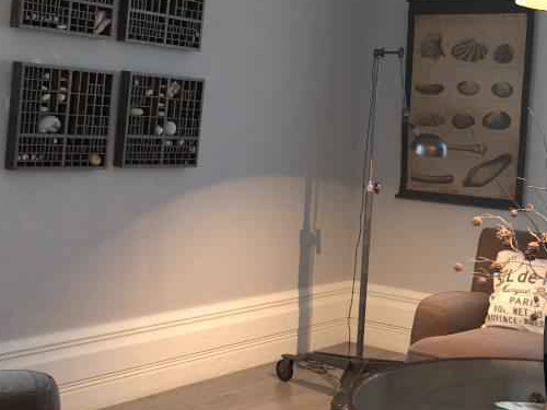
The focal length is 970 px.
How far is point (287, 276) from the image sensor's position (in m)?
5.28

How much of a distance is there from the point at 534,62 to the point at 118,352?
256 centimetres

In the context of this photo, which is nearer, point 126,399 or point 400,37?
point 126,399

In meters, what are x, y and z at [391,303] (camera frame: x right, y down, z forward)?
(0.68, 0.56, 5.56)

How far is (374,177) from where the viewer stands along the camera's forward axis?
5.63 metres

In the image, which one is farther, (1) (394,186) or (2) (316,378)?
(1) (394,186)

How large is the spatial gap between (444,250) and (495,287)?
1.00 m

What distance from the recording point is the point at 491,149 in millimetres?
5122

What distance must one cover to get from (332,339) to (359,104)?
4.51ft

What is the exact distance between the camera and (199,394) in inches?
178

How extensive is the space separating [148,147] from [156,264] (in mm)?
556

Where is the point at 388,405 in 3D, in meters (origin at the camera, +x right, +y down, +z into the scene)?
(0.33, 0.57, 2.79)

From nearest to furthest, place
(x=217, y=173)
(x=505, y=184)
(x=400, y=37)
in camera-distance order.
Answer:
(x=217, y=173) → (x=505, y=184) → (x=400, y=37)

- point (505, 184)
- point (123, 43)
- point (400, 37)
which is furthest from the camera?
point (400, 37)

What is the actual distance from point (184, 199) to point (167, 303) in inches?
19.2

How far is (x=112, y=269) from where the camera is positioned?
4279mm

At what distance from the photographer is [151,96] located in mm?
4246

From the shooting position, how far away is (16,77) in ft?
12.2

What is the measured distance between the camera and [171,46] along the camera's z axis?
4.33 m

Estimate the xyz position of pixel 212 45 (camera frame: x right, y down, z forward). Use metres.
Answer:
(-0.29, -0.76, 4.63)

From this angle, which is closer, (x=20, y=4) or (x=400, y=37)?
(x=20, y=4)

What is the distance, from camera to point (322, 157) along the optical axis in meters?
5.43

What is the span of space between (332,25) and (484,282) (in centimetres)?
289
